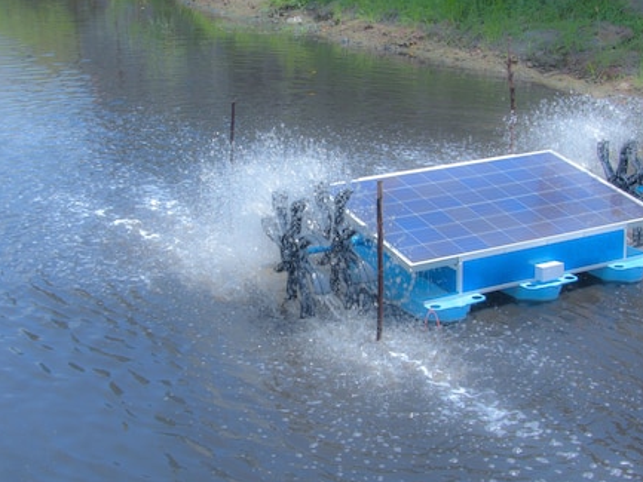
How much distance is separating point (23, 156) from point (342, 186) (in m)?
6.94

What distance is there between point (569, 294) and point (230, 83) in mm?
12387

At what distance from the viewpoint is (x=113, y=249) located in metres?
14.8

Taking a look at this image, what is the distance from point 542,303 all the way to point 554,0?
14529mm

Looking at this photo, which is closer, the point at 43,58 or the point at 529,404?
the point at 529,404

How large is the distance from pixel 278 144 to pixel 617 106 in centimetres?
704

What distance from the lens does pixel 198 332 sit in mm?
12550

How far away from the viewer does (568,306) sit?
43.9ft

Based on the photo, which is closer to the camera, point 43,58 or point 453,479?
point 453,479

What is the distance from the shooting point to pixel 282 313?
42.9 feet

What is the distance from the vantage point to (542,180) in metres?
14.7

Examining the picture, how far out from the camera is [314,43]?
94.4 feet

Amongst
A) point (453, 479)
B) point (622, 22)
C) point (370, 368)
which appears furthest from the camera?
point (622, 22)

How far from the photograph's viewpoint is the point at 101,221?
51.6 ft

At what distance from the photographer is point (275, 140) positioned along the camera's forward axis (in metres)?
19.8

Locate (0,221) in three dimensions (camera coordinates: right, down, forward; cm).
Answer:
(-461, -28, 1572)

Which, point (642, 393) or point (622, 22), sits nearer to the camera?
point (642, 393)

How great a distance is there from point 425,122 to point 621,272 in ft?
26.4

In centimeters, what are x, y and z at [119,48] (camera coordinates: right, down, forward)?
(-514, -491, 2787)

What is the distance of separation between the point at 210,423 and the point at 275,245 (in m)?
4.53

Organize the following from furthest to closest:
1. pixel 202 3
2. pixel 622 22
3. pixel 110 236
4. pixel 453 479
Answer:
pixel 202 3, pixel 622 22, pixel 110 236, pixel 453 479

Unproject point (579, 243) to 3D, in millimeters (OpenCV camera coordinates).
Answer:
(3215, 37, 13707)

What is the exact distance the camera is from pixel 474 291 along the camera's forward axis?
13195 millimetres
